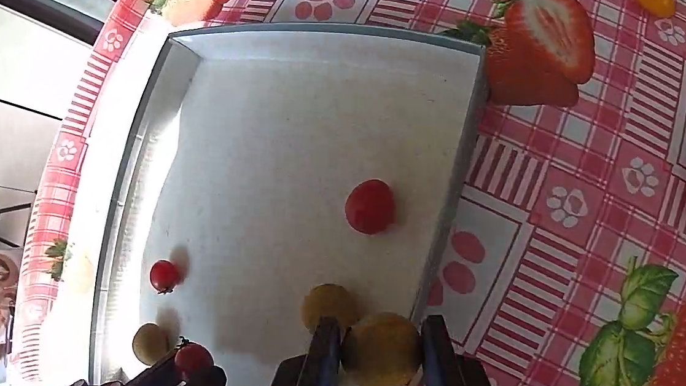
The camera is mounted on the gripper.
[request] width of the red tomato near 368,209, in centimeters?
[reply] 2
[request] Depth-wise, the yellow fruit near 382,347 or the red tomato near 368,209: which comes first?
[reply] yellow fruit
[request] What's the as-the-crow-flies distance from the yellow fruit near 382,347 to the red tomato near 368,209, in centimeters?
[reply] 7
